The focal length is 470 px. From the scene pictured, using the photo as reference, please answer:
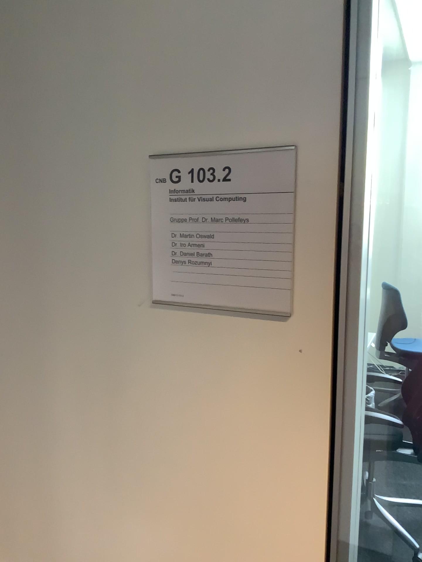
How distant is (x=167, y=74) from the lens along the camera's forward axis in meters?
0.64

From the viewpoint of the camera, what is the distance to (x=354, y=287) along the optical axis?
22.8 inches

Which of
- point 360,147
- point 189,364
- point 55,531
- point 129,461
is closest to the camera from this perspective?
point 360,147

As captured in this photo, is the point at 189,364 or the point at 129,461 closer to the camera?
the point at 189,364

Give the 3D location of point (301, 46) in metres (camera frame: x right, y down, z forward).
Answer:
(0.11, -0.28, 0.57)

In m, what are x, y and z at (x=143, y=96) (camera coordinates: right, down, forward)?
(-0.10, -0.25, 0.66)

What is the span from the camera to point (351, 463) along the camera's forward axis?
615 millimetres

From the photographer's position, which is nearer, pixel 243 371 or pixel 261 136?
pixel 261 136

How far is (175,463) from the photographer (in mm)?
720

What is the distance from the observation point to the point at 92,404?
0.78 metres

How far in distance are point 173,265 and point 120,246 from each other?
0.09m

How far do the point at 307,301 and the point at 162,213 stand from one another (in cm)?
24

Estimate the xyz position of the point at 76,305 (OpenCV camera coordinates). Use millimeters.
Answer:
(-218, 50, 770)

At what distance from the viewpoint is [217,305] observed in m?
0.66

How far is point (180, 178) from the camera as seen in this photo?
2.15 feet

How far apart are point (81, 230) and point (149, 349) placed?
217mm

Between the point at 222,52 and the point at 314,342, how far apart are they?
15.4 inches

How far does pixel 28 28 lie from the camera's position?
2.45 ft

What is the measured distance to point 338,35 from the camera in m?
0.55

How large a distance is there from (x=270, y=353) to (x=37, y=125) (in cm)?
52

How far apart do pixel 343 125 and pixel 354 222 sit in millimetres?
117

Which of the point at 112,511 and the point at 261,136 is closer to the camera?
the point at 261,136

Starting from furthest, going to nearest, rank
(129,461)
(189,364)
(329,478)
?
(129,461) → (189,364) → (329,478)
